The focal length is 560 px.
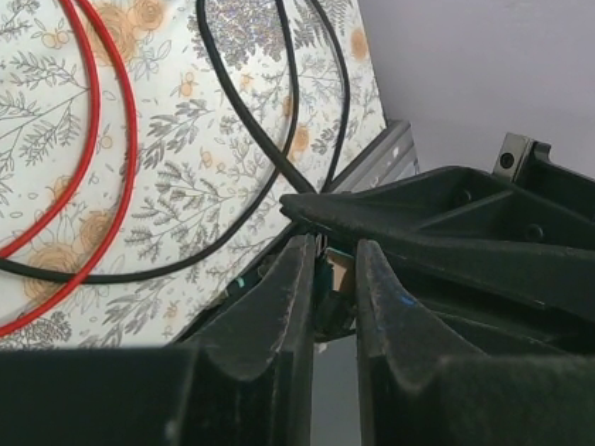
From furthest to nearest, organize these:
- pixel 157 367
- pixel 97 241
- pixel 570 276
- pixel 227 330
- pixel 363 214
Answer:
1. pixel 97 241
2. pixel 363 214
3. pixel 570 276
4. pixel 227 330
5. pixel 157 367

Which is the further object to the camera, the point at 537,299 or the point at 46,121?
the point at 46,121

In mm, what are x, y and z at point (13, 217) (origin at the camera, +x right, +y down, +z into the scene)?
(-175, -4, 356)

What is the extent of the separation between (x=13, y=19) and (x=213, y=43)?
172 millimetres

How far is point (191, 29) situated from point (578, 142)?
1.643ft

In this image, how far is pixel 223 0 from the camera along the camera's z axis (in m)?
0.49

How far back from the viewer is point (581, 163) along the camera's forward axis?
0.69m

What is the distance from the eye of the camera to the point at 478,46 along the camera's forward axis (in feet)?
2.21

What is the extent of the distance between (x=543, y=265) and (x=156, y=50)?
37.0cm

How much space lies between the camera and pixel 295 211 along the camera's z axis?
15.7 centimetres

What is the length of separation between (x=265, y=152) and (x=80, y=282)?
0.22m

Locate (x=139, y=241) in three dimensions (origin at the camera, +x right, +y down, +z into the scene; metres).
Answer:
(-0.120, 0.013, 0.436)

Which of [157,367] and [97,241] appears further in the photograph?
[97,241]

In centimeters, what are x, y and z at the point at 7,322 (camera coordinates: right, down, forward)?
(-17.7, 6.0, 35.9)

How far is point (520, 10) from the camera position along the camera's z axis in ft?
2.05

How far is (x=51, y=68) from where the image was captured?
1.206ft

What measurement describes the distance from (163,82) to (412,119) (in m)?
0.44

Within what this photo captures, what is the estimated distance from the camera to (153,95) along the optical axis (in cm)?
43.6

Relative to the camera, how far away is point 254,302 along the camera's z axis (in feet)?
0.32

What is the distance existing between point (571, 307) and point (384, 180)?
62.8 cm

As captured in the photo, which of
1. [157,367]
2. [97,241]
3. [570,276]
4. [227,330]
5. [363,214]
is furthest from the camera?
[97,241]

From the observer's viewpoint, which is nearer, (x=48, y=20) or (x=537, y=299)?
(x=537, y=299)

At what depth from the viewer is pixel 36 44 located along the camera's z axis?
0.36 meters
